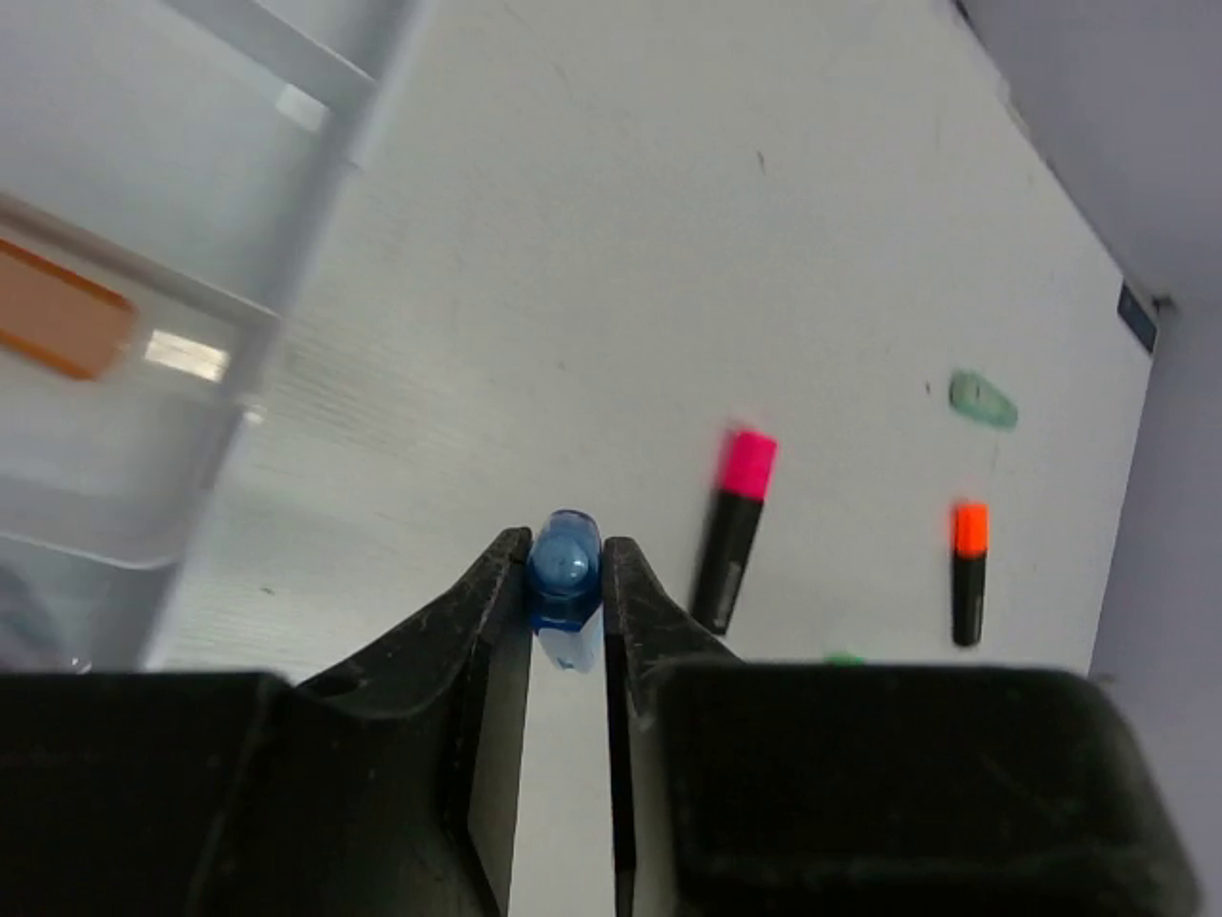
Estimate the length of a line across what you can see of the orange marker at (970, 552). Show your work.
Real span ≈ 10.5 cm
Edges: (970, 503), (970, 644)
Apparent span = 644 − 503 = 141 px
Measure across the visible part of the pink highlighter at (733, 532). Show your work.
Real span ≈ 2.4 cm
Edges: (709, 526), (753, 537)
Apparent span = √((753 − 709)² + (537 − 526)²) = 45 px
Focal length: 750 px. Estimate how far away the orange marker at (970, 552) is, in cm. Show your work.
Distance from the camera = focal length × real span / apparent span = 750 × 10.5 / 141 = 55.9 cm
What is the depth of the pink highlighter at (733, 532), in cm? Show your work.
Distance from the camera = focal length × real span / apparent span = 750 × 2.4 / 45 = 40.0 cm
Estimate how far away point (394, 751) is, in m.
0.05
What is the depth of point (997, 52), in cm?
52.9
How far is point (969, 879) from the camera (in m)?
0.03
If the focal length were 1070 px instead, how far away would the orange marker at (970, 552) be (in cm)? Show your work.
Distance from the camera = focal length × real span / apparent span = 1070 × 10.5 / 141 = 79.7 cm
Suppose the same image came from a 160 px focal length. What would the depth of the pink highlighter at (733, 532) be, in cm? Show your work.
Distance from the camera = focal length × real span / apparent span = 160 × 2.4 / 45 = 8.5 cm
